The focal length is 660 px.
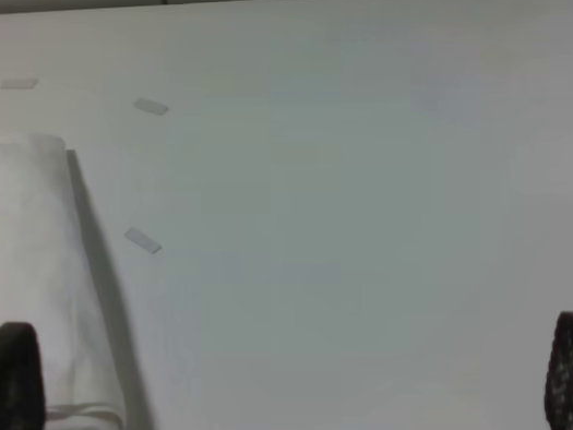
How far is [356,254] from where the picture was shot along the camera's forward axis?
42.0cm

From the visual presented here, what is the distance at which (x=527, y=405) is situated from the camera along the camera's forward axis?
1.155 ft

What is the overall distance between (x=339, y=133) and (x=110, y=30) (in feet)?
0.833

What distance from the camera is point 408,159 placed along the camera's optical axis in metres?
0.474

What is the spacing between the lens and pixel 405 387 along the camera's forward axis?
36.1cm

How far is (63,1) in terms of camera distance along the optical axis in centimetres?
65.2

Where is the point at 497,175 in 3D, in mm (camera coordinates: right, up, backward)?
(145, 28, -461)

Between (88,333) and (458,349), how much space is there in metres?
0.205

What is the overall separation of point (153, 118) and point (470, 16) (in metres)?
0.294

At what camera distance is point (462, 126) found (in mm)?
495

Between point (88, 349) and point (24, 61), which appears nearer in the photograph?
point (88, 349)

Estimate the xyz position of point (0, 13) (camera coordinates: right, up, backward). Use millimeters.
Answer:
(-289, 203, -659)

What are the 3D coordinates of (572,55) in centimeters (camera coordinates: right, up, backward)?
(23.2, 13.0, -54.3)

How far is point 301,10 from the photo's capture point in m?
0.609

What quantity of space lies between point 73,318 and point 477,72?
365 mm

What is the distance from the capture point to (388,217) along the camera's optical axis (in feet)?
1.441

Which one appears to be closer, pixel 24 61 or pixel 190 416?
pixel 190 416

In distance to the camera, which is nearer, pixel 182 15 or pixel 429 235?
pixel 429 235

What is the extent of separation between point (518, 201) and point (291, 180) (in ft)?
0.501

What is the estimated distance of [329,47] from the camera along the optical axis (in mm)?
569

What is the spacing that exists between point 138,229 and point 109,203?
3.4 centimetres
